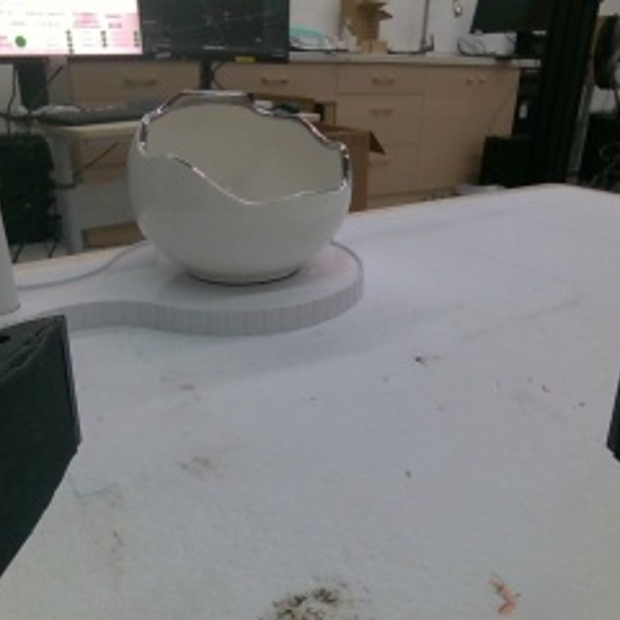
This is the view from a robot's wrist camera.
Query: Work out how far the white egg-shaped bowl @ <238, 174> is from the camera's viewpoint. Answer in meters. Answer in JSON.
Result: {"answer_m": 0.380}
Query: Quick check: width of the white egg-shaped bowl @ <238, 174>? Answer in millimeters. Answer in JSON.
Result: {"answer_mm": 125}
